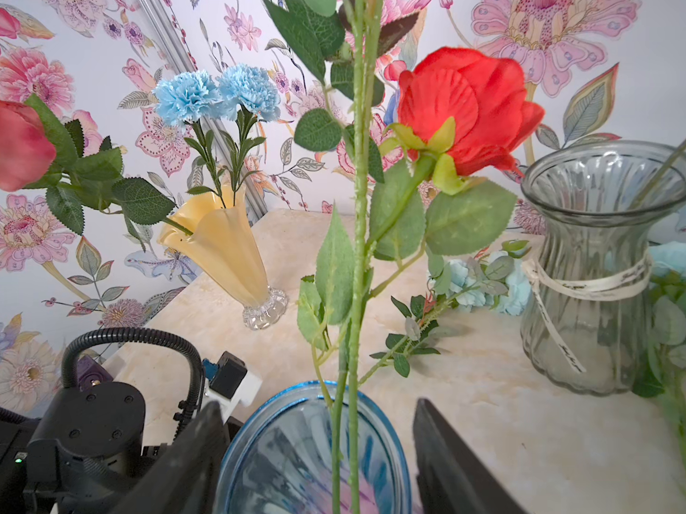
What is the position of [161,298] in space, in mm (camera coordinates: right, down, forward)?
(-488, 102, 787)

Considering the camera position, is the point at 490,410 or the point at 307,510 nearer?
the point at 307,510

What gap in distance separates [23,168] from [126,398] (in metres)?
0.173

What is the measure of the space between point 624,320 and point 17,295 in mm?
931

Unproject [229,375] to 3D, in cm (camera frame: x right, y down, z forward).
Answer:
(-11.5, 11.0, 30.0)

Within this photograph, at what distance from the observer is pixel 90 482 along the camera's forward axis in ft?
0.647

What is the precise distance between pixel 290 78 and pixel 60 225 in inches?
22.19

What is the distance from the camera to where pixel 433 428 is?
0.083 meters

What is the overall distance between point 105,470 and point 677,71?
0.601m

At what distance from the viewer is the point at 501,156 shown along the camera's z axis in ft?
0.568

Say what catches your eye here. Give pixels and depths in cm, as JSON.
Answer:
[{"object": "blue-purple vase", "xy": [282, 459], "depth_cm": 18.3}]

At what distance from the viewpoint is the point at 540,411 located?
0.342m

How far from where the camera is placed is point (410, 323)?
41.1 centimetres

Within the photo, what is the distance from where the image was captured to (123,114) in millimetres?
657

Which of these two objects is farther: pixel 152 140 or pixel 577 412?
pixel 152 140

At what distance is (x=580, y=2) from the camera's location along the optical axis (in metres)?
0.334

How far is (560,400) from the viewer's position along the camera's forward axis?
342 millimetres

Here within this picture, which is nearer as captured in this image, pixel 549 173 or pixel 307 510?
pixel 307 510
